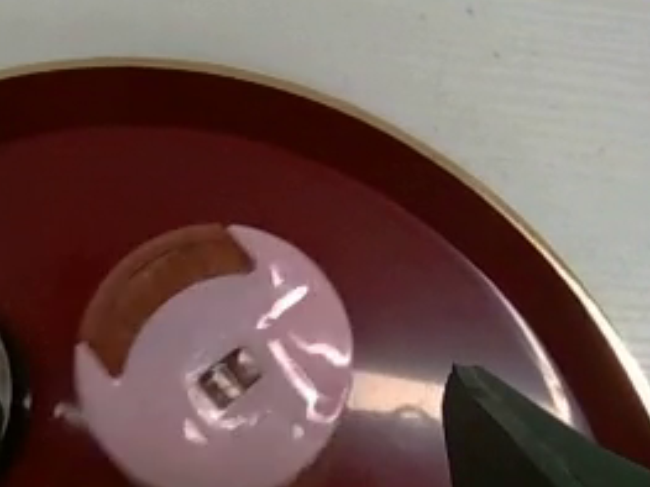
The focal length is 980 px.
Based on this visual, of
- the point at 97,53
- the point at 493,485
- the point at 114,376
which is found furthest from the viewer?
the point at 97,53

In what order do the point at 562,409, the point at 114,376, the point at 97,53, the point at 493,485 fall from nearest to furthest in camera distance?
the point at 493,485 < the point at 114,376 < the point at 562,409 < the point at 97,53

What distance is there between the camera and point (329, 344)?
0.540 ft

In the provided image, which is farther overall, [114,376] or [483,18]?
[483,18]

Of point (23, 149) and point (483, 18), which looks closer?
point (23, 149)

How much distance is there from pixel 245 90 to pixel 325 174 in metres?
0.034

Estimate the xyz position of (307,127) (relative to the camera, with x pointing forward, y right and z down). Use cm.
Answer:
(27.1, -0.5, -3.2)

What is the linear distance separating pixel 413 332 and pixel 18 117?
12.7 cm

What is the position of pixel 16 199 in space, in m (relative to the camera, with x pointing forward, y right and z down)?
(0.280, -0.091, -0.013)

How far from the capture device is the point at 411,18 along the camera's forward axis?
0.299 metres

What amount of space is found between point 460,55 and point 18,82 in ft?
0.426

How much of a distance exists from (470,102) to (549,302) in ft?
0.221

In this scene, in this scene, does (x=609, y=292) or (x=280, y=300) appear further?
(x=609, y=292)

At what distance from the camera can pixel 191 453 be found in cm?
15.7

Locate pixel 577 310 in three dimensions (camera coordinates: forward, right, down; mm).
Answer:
(253, 64, 17)

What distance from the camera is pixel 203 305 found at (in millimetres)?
163

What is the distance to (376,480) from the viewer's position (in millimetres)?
262

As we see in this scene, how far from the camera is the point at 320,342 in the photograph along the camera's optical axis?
16.3 cm

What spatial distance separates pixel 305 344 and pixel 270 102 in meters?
0.120

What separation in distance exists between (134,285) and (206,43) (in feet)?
0.489

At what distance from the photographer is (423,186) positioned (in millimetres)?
267

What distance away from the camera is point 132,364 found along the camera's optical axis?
0.526 feet

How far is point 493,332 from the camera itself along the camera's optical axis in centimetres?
27.1
